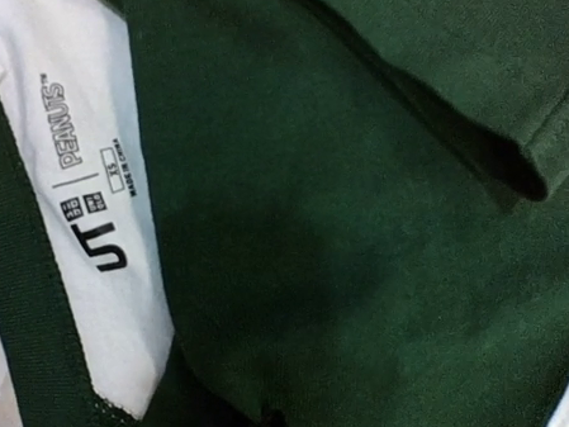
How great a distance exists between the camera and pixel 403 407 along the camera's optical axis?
99mm

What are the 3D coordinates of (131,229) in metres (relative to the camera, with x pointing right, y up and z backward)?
(-0.036, -0.004, -0.096)

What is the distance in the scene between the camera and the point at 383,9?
3.78 inches

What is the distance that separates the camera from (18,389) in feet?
0.304

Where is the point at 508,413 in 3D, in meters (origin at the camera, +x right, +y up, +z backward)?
(0.062, -0.055, -0.099)

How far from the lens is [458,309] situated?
0.335ft

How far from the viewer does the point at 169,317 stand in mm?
97

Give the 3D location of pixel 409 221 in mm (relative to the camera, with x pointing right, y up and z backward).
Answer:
(30, -2, -102)

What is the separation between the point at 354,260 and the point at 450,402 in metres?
0.047

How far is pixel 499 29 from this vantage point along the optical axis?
0.316 feet

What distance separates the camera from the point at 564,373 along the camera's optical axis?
100mm

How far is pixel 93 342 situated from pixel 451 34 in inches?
4.60

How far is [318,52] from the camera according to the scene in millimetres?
99

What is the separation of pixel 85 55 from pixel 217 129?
0.039m

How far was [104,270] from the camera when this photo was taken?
0.096 m

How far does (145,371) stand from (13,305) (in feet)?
0.126

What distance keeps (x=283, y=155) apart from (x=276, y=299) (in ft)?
0.110

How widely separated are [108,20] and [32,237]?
0.191ft
